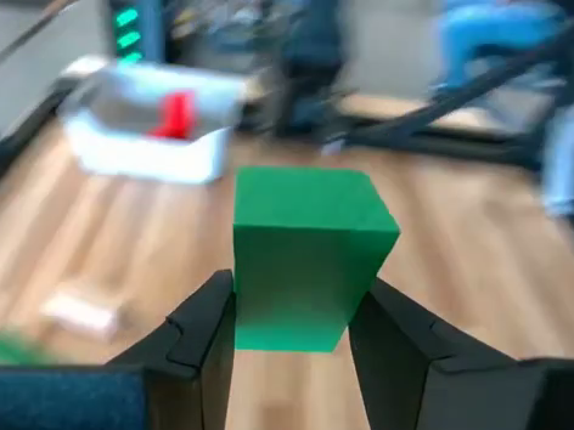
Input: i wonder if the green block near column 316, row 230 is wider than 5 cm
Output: No.
